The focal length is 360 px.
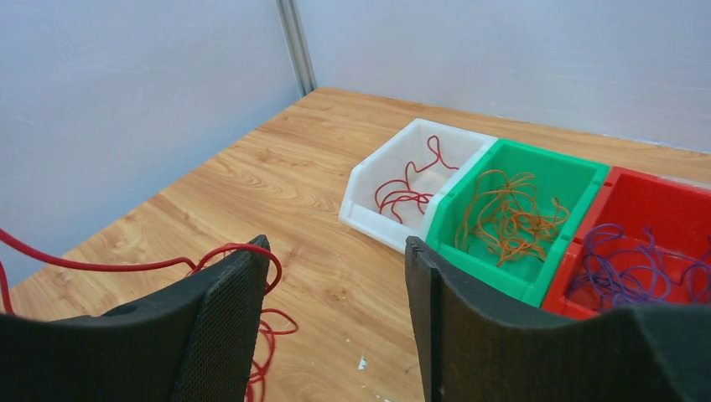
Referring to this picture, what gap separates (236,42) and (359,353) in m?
0.623

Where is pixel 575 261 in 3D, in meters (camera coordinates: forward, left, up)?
(0.297, -0.186, -0.052)

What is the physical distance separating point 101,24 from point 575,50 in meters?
0.687

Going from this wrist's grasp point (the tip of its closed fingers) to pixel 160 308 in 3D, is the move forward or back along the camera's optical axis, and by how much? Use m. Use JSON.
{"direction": "back", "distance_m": 0.075}

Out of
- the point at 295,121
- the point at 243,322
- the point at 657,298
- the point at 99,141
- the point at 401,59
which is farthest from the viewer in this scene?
the point at 295,121

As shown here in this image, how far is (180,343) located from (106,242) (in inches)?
23.00

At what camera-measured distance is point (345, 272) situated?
42.4cm

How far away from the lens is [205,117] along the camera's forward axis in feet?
2.292

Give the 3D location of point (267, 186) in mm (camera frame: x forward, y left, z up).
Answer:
(584, 138, 20)

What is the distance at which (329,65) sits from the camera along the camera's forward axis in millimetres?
804

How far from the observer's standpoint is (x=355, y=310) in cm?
38.4

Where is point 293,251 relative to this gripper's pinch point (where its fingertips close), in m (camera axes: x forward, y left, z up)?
(0.316, 0.070, -0.049)

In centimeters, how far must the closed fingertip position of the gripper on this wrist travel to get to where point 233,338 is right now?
5.8

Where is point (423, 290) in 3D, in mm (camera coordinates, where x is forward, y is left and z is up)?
(109, -22, -28)

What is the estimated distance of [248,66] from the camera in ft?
2.423

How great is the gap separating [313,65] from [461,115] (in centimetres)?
37.6

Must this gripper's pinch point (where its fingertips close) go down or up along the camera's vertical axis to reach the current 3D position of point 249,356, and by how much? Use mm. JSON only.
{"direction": "down", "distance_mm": 33}

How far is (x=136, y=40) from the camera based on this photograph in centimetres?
57.2

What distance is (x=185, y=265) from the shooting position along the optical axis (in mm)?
477

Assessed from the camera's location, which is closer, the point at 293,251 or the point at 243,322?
the point at 243,322

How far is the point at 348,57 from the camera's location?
2.480ft

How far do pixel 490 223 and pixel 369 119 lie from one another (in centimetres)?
34.8

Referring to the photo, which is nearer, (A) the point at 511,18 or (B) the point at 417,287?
(B) the point at 417,287

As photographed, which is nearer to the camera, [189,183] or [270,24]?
[189,183]

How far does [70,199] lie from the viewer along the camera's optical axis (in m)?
0.565

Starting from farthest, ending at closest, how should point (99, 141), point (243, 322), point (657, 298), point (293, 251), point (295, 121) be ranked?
point (295, 121) → point (99, 141) → point (293, 251) → point (657, 298) → point (243, 322)

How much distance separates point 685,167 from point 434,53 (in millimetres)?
394
